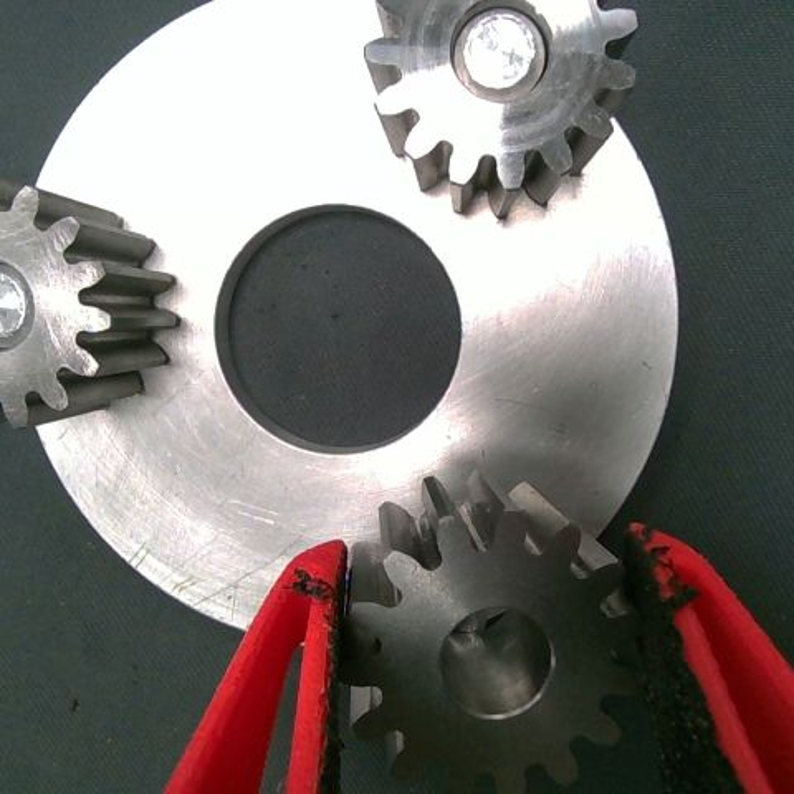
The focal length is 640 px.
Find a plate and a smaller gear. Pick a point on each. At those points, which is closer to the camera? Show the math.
Plate: at (589, 397), depth ≈ 13.0 cm
Smaller gear: at (493, 652), depth ≈ 9.1 cm
Compare the depths: 9.1 < 13.0
Closer: smaller gear
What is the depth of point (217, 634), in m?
0.140
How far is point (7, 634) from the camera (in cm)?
14.3
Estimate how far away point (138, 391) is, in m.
0.128
